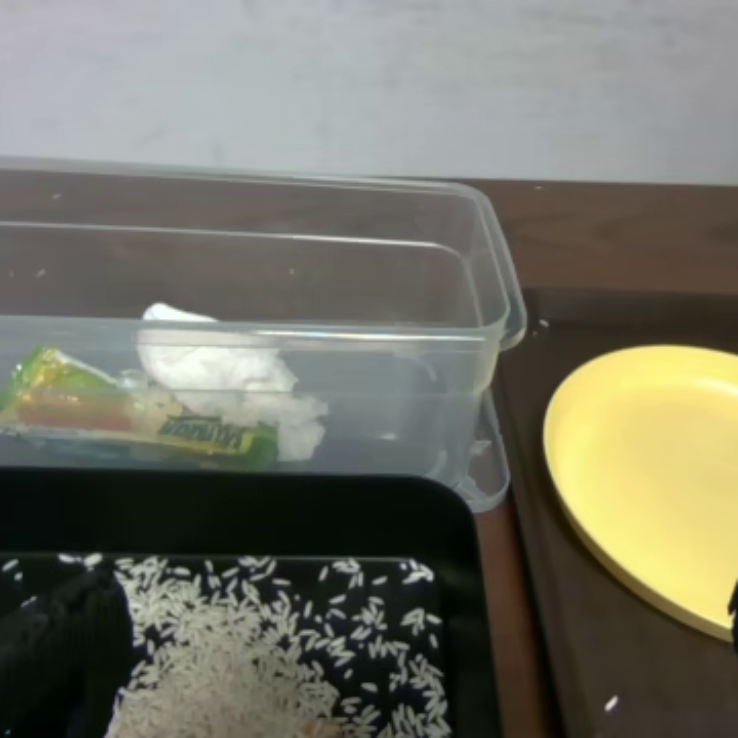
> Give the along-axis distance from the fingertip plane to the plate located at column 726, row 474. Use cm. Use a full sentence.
Depth-wise, along the approach, the plate located at column 726, row 474 lies in front of the fingers by 20.3 cm.
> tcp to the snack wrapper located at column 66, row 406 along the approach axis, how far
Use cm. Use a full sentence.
The fingertips would draw level with the snack wrapper located at column 66, row 406 after a forward move of 14.7 cm.
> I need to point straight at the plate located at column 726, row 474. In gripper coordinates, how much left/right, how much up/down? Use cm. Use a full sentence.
Aligning the claw with the plate located at column 726, row 474 in the gripper's own frame takes 14.8 cm to the right and 11.9 cm down.
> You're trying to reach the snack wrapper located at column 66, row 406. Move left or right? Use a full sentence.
Aligning the TCP with the snack wrapper located at column 66, row 406 requires a shift to the left.
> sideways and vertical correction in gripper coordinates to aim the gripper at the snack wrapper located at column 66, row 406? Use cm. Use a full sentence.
The in-plane displacement from the gripper axis to the snack wrapper located at column 66, row 406 amounts to 13.6 cm to the left and 5.0 cm down.
